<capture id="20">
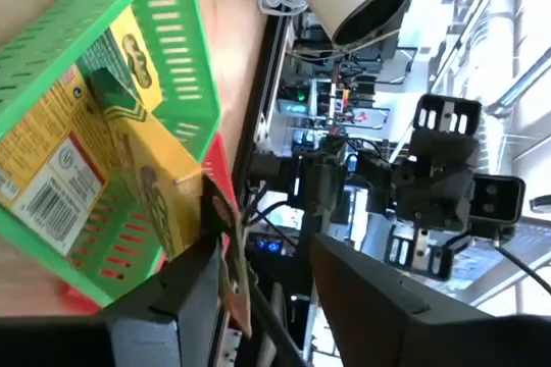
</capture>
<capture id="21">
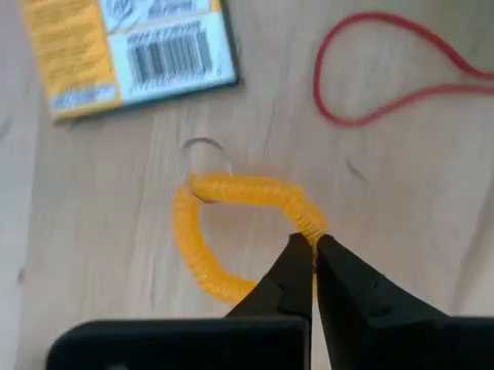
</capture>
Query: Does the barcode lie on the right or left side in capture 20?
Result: Left.
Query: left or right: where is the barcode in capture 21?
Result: Left.
